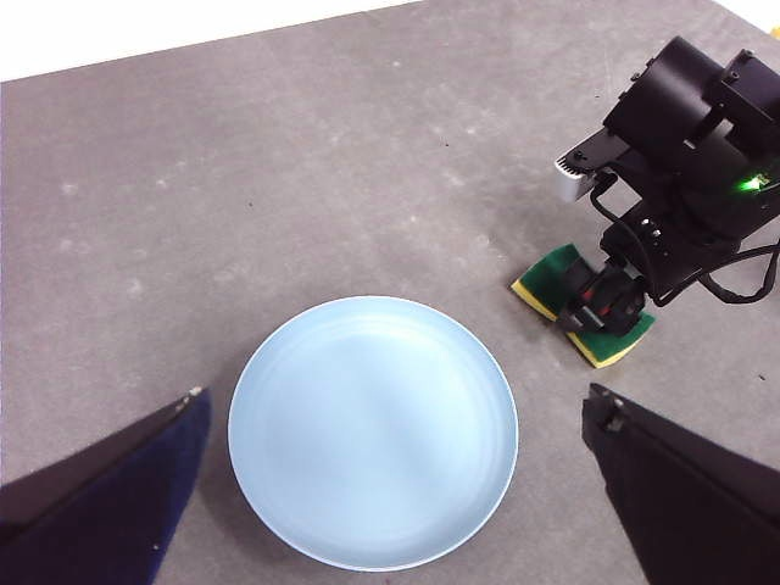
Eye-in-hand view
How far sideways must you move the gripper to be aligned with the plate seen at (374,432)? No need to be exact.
2 centimeters left
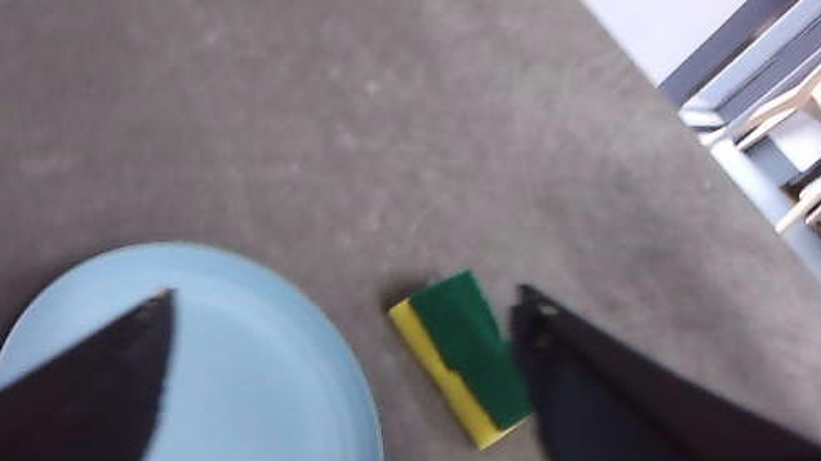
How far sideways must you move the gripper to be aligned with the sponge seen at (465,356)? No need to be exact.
8 centimeters right
